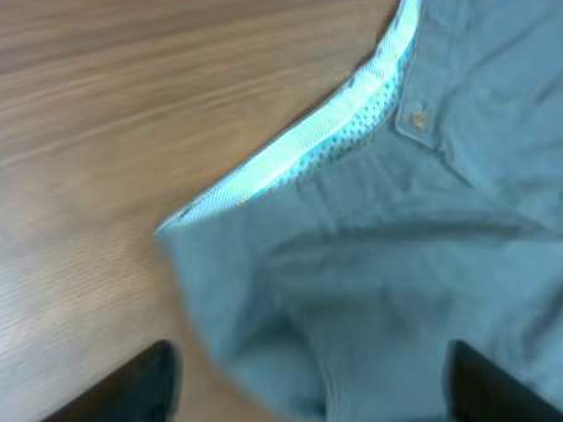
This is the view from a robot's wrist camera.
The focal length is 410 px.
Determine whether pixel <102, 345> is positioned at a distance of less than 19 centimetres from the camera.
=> no
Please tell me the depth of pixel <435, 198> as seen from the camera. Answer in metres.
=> 0.312 metres
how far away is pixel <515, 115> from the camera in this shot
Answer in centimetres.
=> 34.1 centimetres
